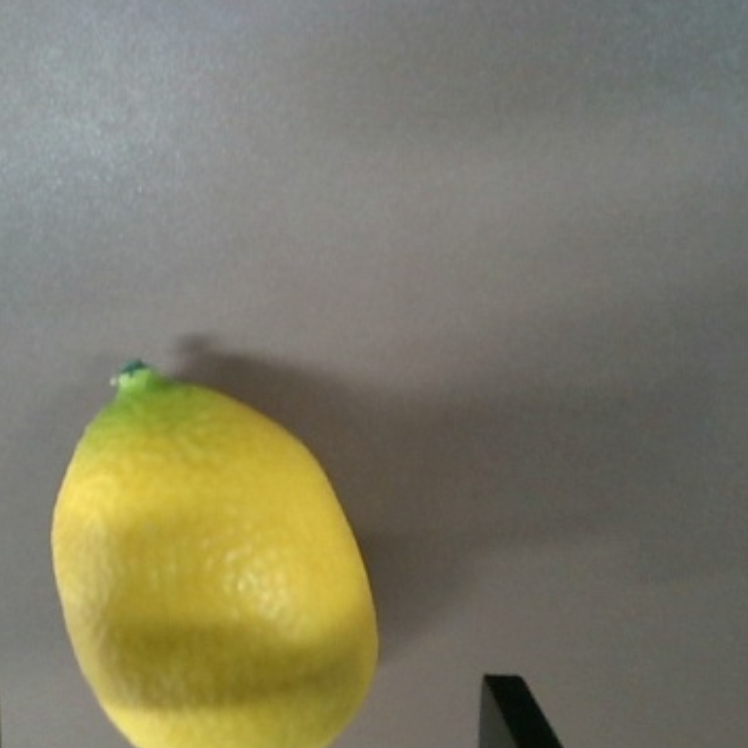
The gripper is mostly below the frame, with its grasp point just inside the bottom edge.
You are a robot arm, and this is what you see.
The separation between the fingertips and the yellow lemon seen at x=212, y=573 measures 1.4 inches.
